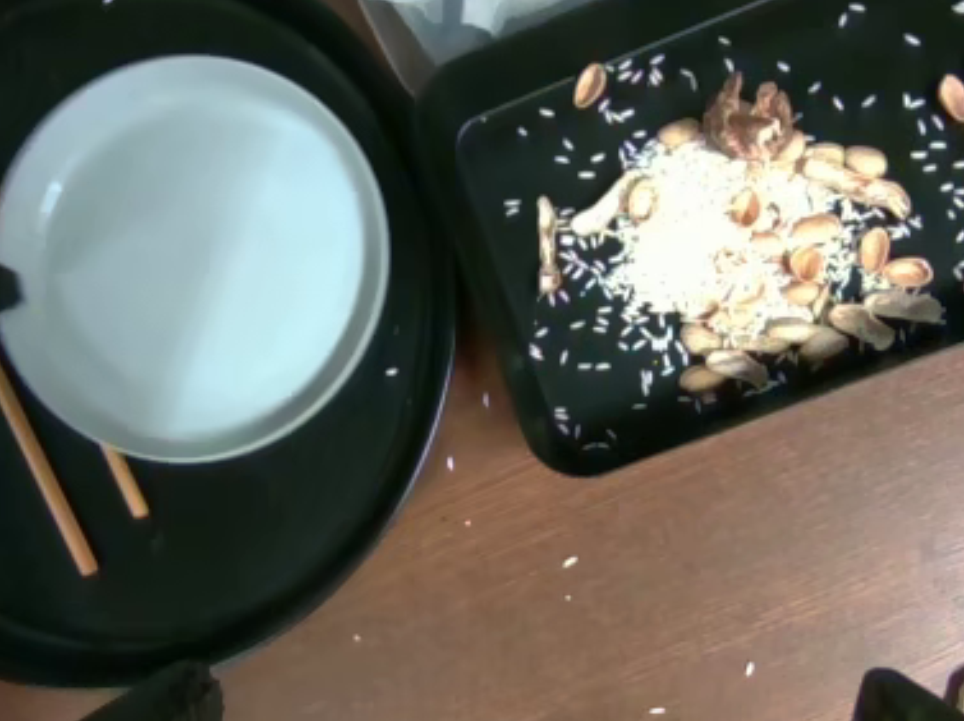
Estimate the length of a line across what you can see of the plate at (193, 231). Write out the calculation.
Physical size ≈ 19.2 cm
Edges: (189, 57), (189, 458)
Apparent size = 458 - 57 = 401 px
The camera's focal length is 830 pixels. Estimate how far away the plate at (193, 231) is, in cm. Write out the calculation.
Distance = focal length · physical size / apparent size = 830 · 19.2 / 401 = 39.7 cm
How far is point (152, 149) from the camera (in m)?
0.408
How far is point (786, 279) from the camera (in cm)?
36.7
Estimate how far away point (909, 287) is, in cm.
36.1
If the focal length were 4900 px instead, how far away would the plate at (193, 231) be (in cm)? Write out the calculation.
Distance = focal length · physical size / apparent size = 4900 · 19.2 / 401 = 234.6 cm
